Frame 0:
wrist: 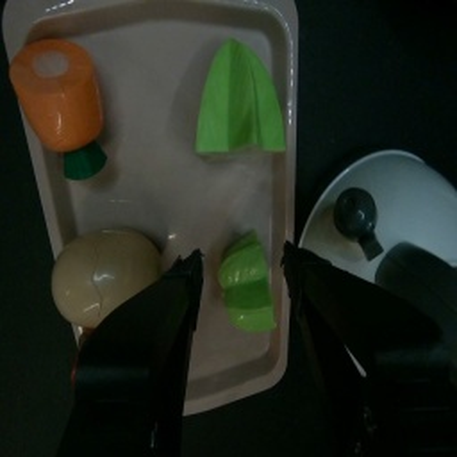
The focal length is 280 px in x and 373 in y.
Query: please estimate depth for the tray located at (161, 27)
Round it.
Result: 6 inches
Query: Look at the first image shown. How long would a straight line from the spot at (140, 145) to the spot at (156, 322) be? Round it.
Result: 4 inches
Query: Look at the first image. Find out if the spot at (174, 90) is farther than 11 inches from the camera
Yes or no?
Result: no
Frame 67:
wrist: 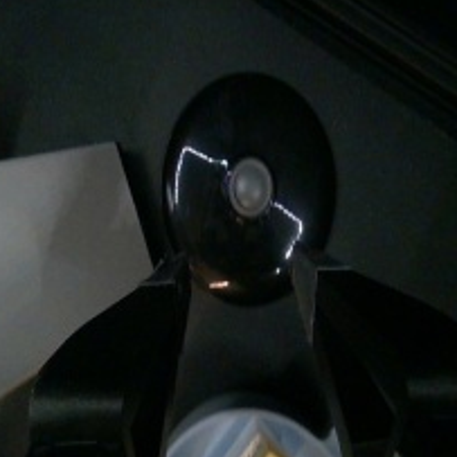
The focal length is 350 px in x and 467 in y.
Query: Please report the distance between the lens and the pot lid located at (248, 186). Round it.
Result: 10 inches
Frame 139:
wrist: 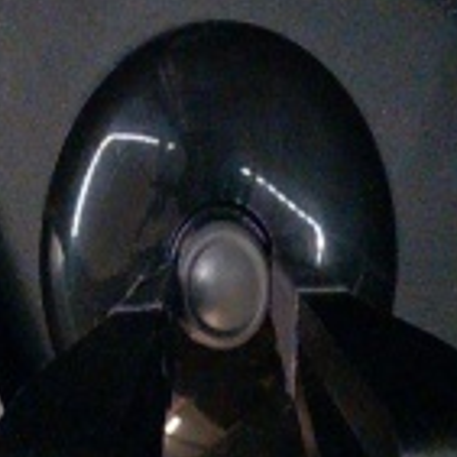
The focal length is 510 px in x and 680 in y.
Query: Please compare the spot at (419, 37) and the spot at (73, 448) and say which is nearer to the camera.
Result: the spot at (73, 448)
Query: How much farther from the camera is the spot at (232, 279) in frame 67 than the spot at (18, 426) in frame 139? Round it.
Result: 7 inches
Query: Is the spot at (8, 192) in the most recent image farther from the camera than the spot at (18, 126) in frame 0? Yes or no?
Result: yes
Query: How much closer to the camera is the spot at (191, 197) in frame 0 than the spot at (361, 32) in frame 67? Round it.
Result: 3 inches
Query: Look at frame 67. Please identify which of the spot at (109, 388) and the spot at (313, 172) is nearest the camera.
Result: the spot at (109, 388)
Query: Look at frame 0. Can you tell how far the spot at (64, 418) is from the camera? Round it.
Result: 8 inches
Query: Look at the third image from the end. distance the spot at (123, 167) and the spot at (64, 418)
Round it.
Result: 6 inches
